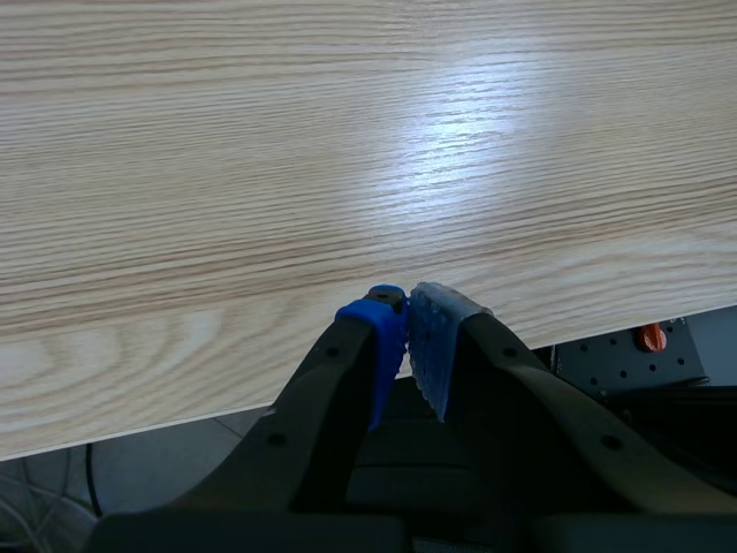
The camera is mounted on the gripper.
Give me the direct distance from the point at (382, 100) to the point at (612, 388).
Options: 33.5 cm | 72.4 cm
33.5 cm

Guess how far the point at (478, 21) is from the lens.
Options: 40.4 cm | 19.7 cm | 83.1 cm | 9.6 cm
19.7 cm

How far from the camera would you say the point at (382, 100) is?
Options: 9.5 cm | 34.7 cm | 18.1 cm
18.1 cm

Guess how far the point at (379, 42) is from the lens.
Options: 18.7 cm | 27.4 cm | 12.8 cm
18.7 cm

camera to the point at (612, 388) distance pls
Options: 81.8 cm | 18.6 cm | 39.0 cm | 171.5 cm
39.0 cm

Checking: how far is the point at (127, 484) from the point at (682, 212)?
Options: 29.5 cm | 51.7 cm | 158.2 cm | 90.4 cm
90.4 cm

